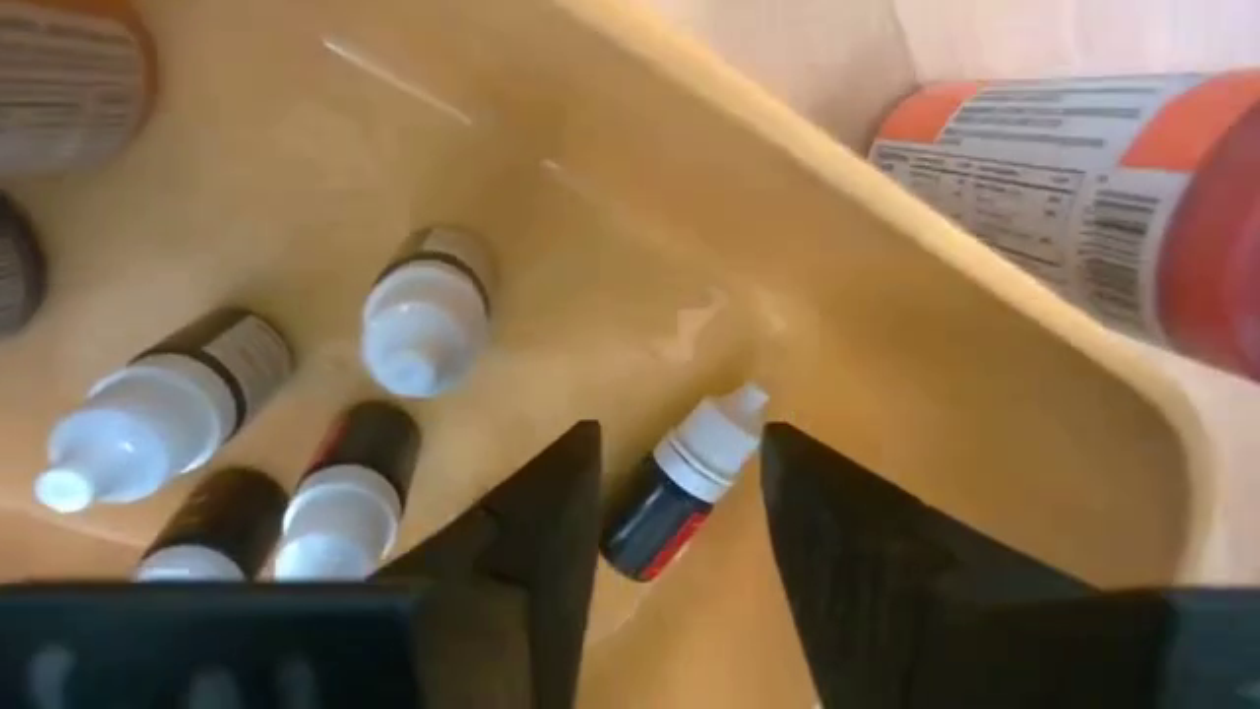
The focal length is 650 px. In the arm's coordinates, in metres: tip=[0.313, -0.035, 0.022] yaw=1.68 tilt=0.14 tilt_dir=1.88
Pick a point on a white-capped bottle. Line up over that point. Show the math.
White-capped bottle: pixel (426, 312)
Spot straight below the gripper: (658, 392)
Offset right in the picture ≈ -0.039 m
Offset up in the picture ≈ 0.030 m
Picture right, in the arm's axes = (cos(yaw), sin(yaw)) = (cos(1.68), sin(1.68)) = (-0.109, 0.994)
Picture up, in the arm's axes = (-sin(yaw), cos(yaw)) = (-0.994, -0.109)
Move = offset right × picture right + offset up × picture up = -0.039 × (-0.109, 0.994) + 0.030 × (-0.994, -0.109) = (-0.026, -0.042) m
Target = tip + move = (0.313, -0.035) + (-0.026, -0.042) = (0.287, -0.077) m
Length of the move = √((-0.026)² + (-0.042)²) = 0.049 m
Lined up before the move (within 0.02 m)? 0.049 ≥ 0.02, so no
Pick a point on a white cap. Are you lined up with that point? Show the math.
White cap: pixel (701, 453)
Spot straight below the gripper: (658, 392)
Offset right in the picture ≈ 0.007 m
Offset up in the picture ≈ -0.009 m
Picture right, in the arm's axes = (cos(yaw), sin(yaw)) = (cos(1.68), sin(1.68)) = (-0.109, 0.994)
Picture up, in the arm's axes = (-sin(yaw), cos(yaw)) = (-0.994, -0.109)
Move = offset right × picture right + offset up × picture up = 0.007 × (-0.109, 0.994) + (-0.009) × (-0.994, -0.109) = (0.008, 0.008) m
Target = tip + move = (0.313, -0.035) + (0.008, 0.008) = (0.321, -0.027) m
Length of the move = √(0.008² + 0.008²) = 0.011 m
Lined up (within 0.02 m)? 0.011 < 0.02, so yes
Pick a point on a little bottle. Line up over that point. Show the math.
Little bottle: pixel (343, 515)
Spot straight below the gripper: (658, 392)
Offset right in the picture ≈ -0.055 m
Offset up in the picture ≈ -0.002 m
Picture right, in the arm's axes = (cos(yaw), sin(yaw)) = (cos(1.68), sin(1.68)) = (-0.109, 0.994)
Picture up, in the arm's axes = (-sin(yaw), cos(yaw)) = (-0.994, -0.109)
Move = offset right × picture right + offset up × picture up = -0.055 × (-0.109, 0.994) + (-0.002) × (-0.994, -0.109) = (0.008, -0.054) m
Target = tip + move = (0.313, -0.035) + (0.008, -0.054) = (0.321, -0.089) m
Length of the move = √(0.008² + (-0.054)²) = 0.055 m
Lined up before the move (within 0.02 m)? 0.055 ≥ 0.02, so no
